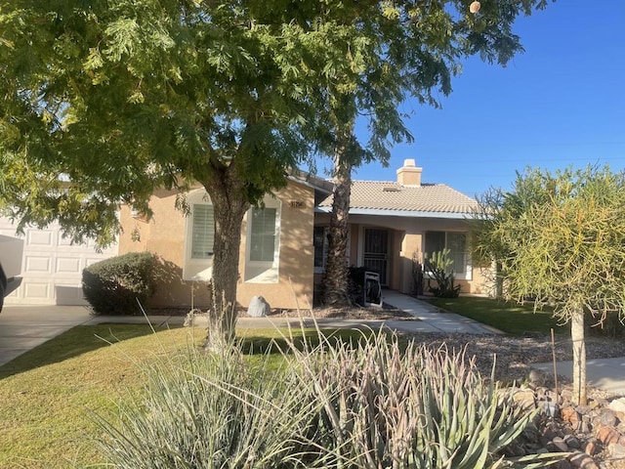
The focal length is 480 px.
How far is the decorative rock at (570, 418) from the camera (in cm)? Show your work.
Opposite edges: (561, 408), (579, 423)
True size ≈ 24.9 cm
Apparent size = √((579 − 561)² + (423 − 408)²) = 23 px
Depth = focal length × true size ÷ apparent size = 480 × 24.9 ÷ 23 = 519.7 cm
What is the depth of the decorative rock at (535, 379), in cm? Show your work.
Opposite edges: (535, 368), (535, 388)
True size ≈ 25.9 cm
Apparent size = 388 − 368 = 20 px
Depth = focal length × true size ÷ apparent size = 480 × 25.9 ÷ 20 = 621.6 cm
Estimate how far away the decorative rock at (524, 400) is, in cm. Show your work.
Opposite edges: (513, 398), (535, 398)
True size ≈ 23.7 cm
Apparent size = 535 − 513 = 22 px
Depth = focal length × true size ÷ apparent size = 480 × 23.7 ÷ 22 = 517.1 cm
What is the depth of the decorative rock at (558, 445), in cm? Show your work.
Opposite edges: (547, 442), (568, 446)
True size ≈ 18.5 cm
Apparent size = √((568 − 547)² + (446 − 442)²) = 21 px
Depth = focal length × true size ÷ apparent size = 480 × 18.5 ÷ 21 = 422.9 cm
